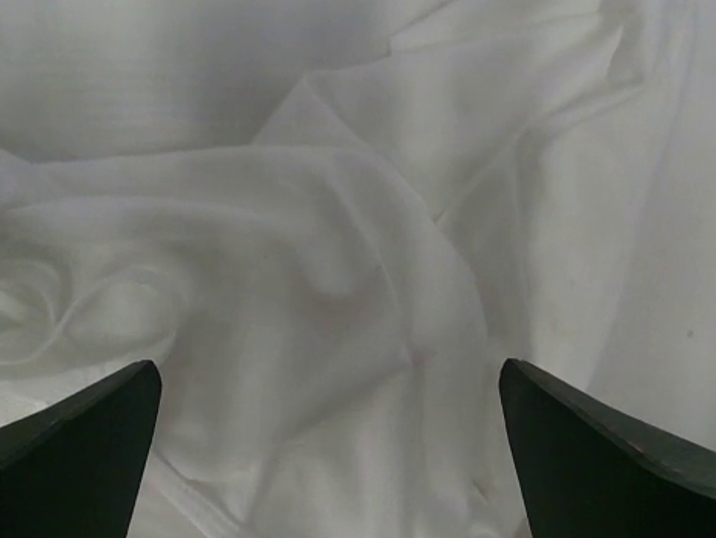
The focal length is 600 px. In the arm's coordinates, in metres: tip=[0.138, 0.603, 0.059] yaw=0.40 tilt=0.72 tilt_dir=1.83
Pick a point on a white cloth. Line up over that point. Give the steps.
White cloth: pixel (328, 282)
Where the gripper would land: (319, 356)
Error right in the picture ≈ 0.003 m
Error up in the picture ≈ 0.020 m
Picture right, in the arm's axes = (cos(yaw), sin(yaw)) = (cos(0.40), sin(0.40)) = (0.921, 0.389)
Picture up, in the arm's axes = (-sin(yaw), cos(yaw)) = (-0.389, 0.921)
Move = error right * picture right + error up * picture up = 0.003 * (0.921, 0.389) + 0.020 * (-0.389, 0.921) = (-0.005, 0.020) m
Target = tip + move = (0.138, 0.603) + (-0.005, 0.020) = (0.133, 0.623) m
Distance to move = sqrt((-0.005)^2 + 0.020^2) = 0.021 m
Lined up before moving (within 0.02 m)? 0.021 >= 0.02, so no
